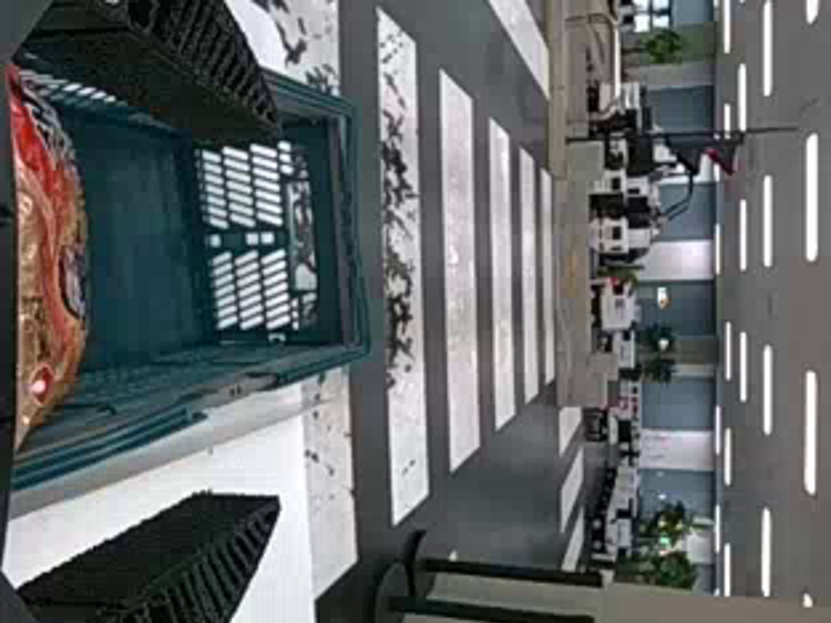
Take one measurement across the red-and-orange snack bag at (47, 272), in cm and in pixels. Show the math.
Actual size: about 13.2 cm
Edge pixels: (45, 104), (50, 408)
Size in the image = sqrt((50 - 45)^2 + (408 - 104)^2) = 304 px
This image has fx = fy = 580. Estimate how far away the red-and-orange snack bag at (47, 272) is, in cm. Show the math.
Distance = focal length * actual size / size in the image = 580 * 13.2 / 304 = 25.2 cm
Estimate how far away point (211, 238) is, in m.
0.499
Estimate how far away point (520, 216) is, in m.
4.933
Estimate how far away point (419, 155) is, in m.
2.860
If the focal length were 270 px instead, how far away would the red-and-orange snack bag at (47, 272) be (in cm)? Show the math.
Distance = focal length * actual size / size in the image = 270 * 13.2 / 304 = 11.7 cm
